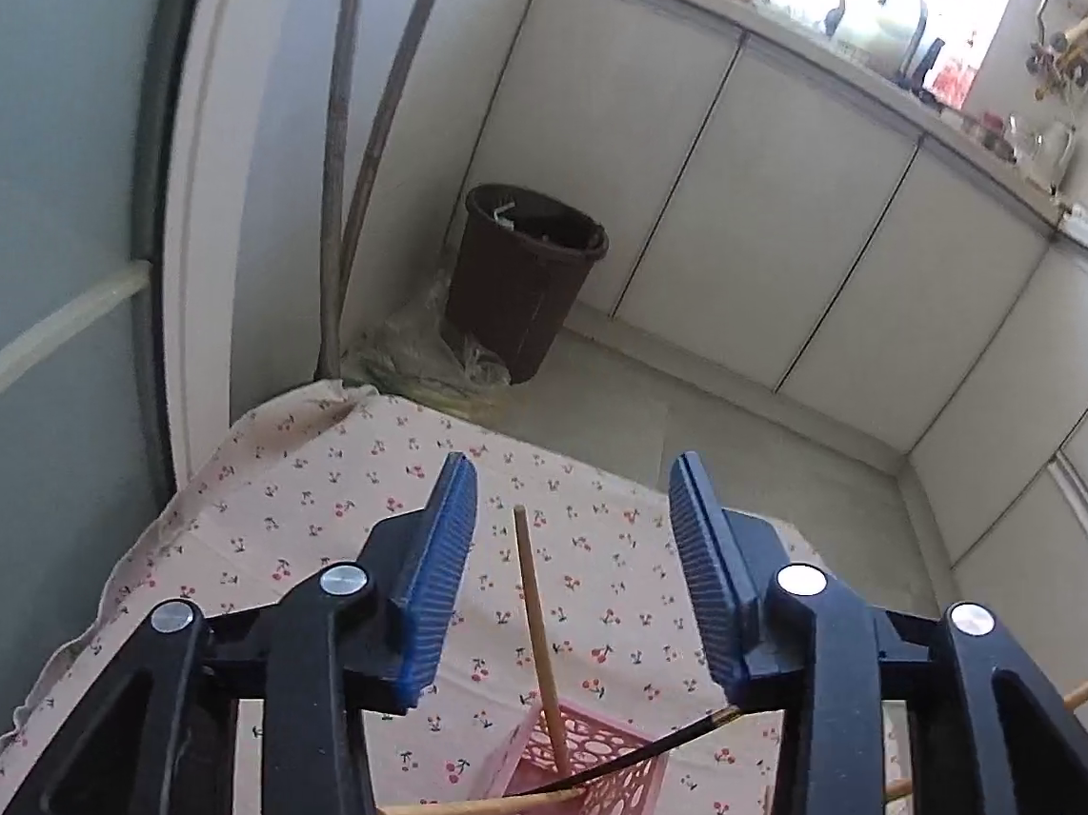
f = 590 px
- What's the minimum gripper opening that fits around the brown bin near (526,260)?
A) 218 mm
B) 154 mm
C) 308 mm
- A) 218 mm
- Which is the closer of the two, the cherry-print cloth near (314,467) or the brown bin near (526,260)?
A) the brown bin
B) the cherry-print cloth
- B) the cherry-print cloth
